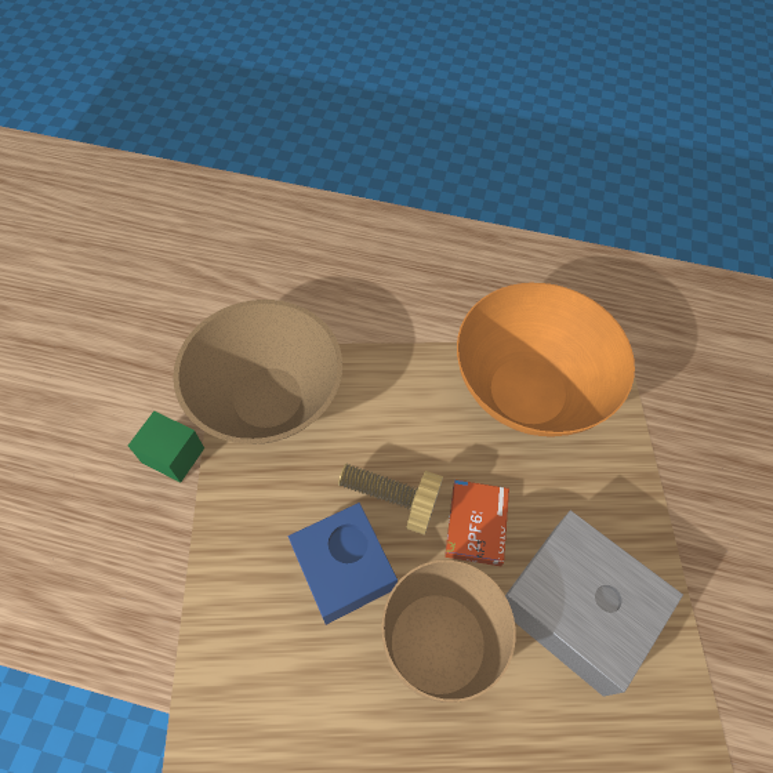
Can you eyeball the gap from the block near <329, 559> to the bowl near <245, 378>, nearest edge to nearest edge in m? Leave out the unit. 0.069
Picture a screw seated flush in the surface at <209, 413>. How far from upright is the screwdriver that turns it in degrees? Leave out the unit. 57
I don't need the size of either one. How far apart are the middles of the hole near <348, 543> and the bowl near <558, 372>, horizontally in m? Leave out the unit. 0.218
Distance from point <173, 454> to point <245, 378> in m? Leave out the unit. 0.105
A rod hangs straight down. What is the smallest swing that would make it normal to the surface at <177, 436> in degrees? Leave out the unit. 0
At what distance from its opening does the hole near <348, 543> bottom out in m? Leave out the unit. 0.008
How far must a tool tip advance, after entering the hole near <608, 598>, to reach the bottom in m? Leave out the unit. 0.006
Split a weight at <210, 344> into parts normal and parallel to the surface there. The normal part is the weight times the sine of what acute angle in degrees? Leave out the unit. 31
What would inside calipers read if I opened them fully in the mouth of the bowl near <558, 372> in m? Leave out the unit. 0.143
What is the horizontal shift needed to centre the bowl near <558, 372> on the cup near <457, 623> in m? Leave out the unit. 0.234
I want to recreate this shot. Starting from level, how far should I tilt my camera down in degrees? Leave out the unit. 61
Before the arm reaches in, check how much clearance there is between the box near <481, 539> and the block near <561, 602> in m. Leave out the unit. 0.015
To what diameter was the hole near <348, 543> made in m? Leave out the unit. 0.030
